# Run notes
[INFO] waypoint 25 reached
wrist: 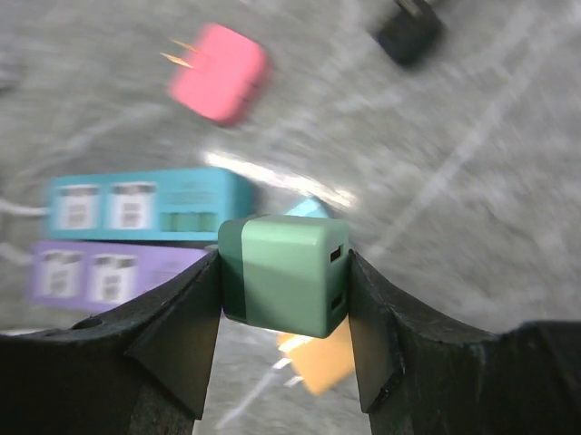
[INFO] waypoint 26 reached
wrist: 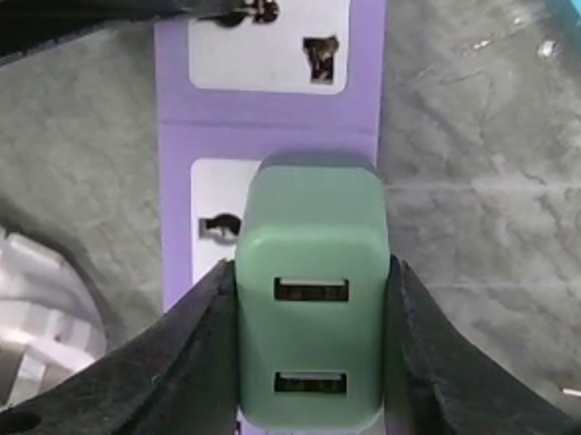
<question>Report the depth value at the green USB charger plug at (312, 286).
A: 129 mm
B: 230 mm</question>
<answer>A</answer>
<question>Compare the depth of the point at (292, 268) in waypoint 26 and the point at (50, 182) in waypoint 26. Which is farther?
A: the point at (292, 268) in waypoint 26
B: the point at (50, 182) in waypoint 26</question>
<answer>B</answer>
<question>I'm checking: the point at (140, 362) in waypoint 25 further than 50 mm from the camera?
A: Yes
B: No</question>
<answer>A</answer>
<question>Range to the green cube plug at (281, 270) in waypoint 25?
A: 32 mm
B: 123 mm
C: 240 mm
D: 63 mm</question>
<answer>B</answer>
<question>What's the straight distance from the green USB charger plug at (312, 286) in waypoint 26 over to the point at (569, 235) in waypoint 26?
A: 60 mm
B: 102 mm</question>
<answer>B</answer>
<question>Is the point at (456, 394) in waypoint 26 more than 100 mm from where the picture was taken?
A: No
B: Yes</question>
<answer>A</answer>
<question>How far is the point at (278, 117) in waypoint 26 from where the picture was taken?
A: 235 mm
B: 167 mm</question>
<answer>B</answer>
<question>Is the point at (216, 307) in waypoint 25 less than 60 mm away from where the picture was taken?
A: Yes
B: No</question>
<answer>B</answer>
